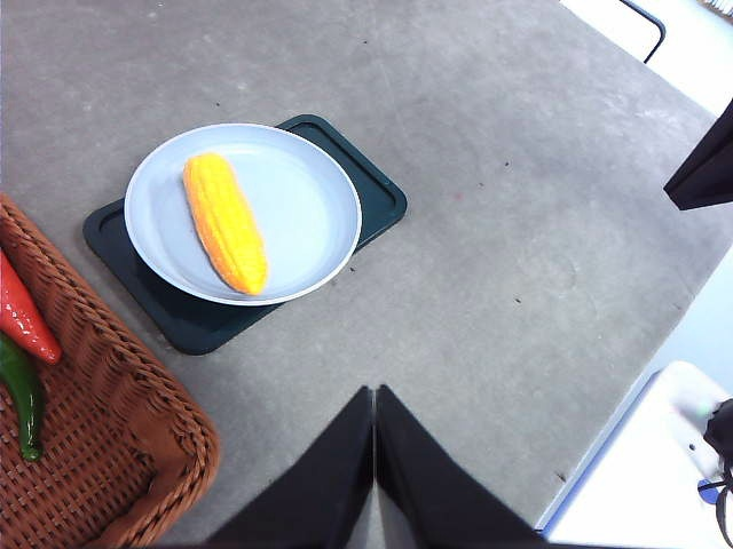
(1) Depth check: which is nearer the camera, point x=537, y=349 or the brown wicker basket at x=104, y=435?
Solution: the brown wicker basket at x=104, y=435
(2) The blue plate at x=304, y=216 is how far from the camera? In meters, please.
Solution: 0.506 metres
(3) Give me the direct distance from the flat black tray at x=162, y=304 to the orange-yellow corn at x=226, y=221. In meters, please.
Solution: 0.086 metres
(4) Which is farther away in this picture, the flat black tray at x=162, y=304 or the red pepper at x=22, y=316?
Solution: the flat black tray
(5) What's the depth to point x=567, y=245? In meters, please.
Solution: 0.577 metres
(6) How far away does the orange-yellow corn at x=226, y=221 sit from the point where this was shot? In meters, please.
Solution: 0.444 metres
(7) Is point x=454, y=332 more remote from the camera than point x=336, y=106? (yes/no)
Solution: no
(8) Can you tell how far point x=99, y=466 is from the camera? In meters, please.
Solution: 0.346 metres
